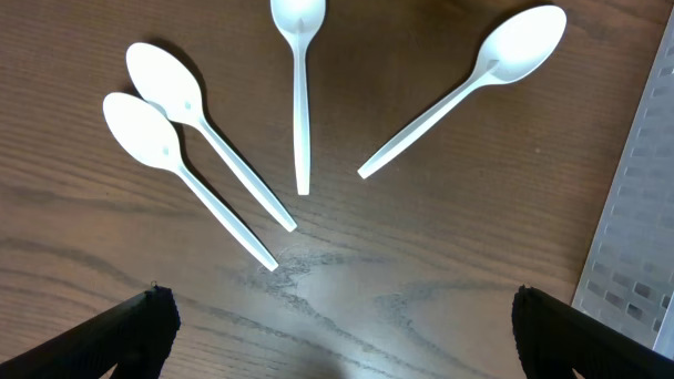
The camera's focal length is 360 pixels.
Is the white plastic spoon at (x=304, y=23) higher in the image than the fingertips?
yes
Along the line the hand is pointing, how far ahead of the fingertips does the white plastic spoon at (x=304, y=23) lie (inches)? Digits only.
8
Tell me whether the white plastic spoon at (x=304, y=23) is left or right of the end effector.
left
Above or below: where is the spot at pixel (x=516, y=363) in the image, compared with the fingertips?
below
